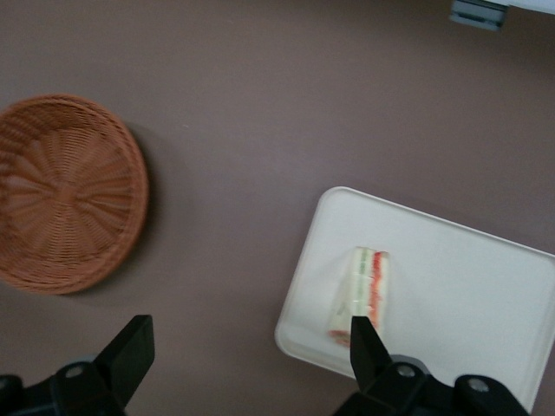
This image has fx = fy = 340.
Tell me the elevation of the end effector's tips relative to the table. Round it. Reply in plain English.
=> The tool tip's height over the table is 0.35 meters.
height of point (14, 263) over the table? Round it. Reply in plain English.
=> Measured up from the table, point (14, 263) is at 0.03 meters.
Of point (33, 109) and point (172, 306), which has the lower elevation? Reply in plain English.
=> Of point (33, 109) and point (172, 306), point (172, 306) is lower.
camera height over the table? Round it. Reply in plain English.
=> The lens's height over the table is 0.51 meters.
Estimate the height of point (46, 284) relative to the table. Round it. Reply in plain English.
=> Relative to the table, the height of point (46, 284) is 0.05 meters.
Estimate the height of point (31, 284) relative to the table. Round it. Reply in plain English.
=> Measured up from the table, point (31, 284) is at 0.05 meters.
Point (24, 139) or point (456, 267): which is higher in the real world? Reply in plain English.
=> Of point (24, 139) and point (456, 267), point (24, 139) is higher.
